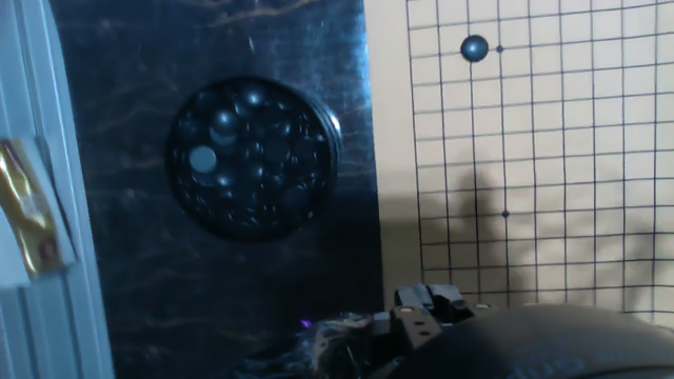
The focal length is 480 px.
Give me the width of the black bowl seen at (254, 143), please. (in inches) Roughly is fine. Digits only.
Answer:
5
